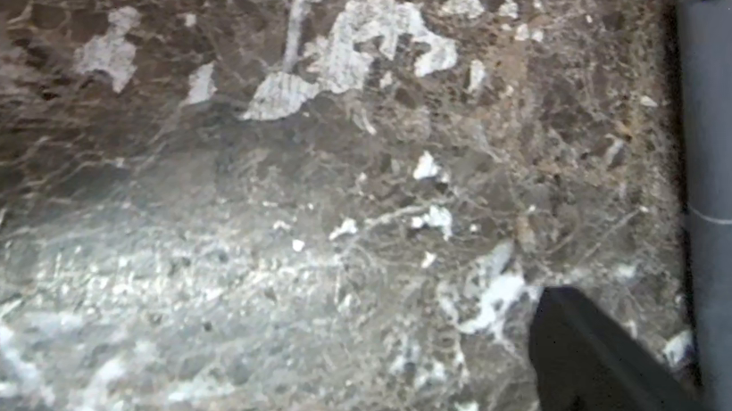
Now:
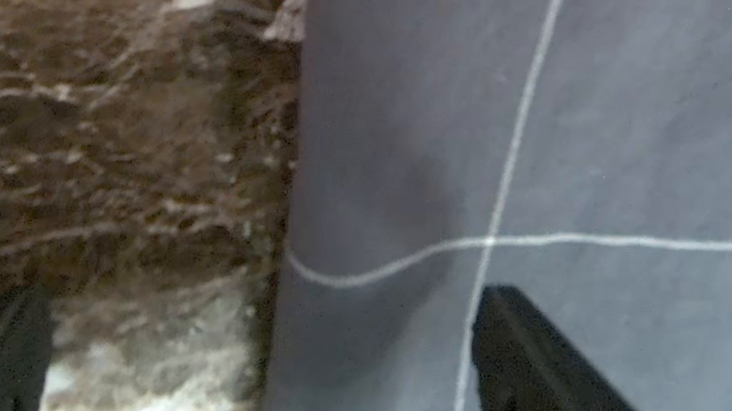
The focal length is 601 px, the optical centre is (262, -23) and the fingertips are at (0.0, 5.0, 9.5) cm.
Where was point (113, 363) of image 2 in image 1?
[152, 355]
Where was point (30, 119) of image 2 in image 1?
[100, 180]
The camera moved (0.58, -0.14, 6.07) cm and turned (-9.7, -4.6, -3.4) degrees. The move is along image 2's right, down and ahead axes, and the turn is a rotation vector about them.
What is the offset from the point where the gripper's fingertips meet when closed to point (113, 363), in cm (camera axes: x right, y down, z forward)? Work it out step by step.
In image 1: (152, 355)
Lens distortion: small
With the camera's turn undone = (152, 355) rotated by (9.7, 4.6, 3.4) degrees = (191, 217)
Parallax in y = 217 − 363 = -146 px
Pixels from centre = 217 − (-23) = 240 px
Depth = (focal length × move down − pixels from centre × move ahead) / parallax = (601 × (-0.14) − 240 × 6.07) / (-146) = (-84.14 − 1456.8) / (-146) = -1540.94 / (-146) = 10.6 cm
Right of the camera ≈ -2.6 cm
Down from the camera ≈ 6.4 cm
From the fingertips = (right, down, depth) − fingertips = (-2.6, 6.4, 10.6) − (0.0, 5.0, 9.5) = (-2.6, 1.4, 1.1) cm
Between the fingers? maybe
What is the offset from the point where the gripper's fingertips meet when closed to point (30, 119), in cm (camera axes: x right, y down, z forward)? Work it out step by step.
In image 1: (100, 180)
Lens distortion: small
With the camera's turn undone = (100, 180) rotated by (9.7, 4.6, 3.4) degrees = (148, 61)
Parallax in x = 148 − 30 = 118 px
Pixels from centre = 148 − 262 = -114 px
Depth = (focal length × move right − pixels from centre × move ahead) / parallax = (601 × 0.58 − (-114) × 6.07) / 118 = (348.58 − (-691.98)) / 118 = 1040.56 / 118 = 8.8 cm
Right of the camera ≈ -3.4 cm
Down from the camera ≈ 1.9 cm
From the fingertips = (right, down, depth) − fingertips = (-3.4, 1.9, 8.8) − (0.0, 5.0, 9.5) = (-3.4, -3.1, -0.7) cm
Between the fingers? no
